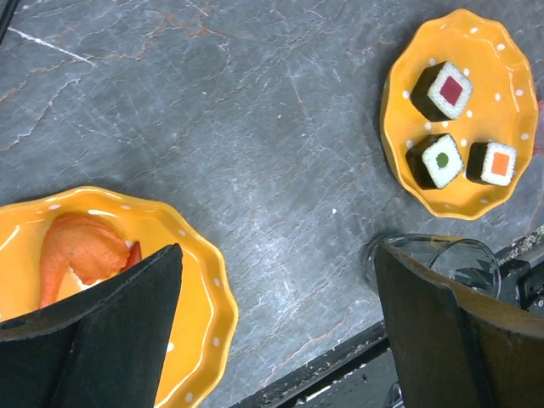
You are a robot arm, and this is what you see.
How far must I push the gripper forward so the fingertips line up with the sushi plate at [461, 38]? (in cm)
26.8 cm
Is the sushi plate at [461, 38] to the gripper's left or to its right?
right
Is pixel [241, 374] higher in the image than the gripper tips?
no
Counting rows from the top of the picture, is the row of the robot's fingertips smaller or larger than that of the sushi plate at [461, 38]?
larger
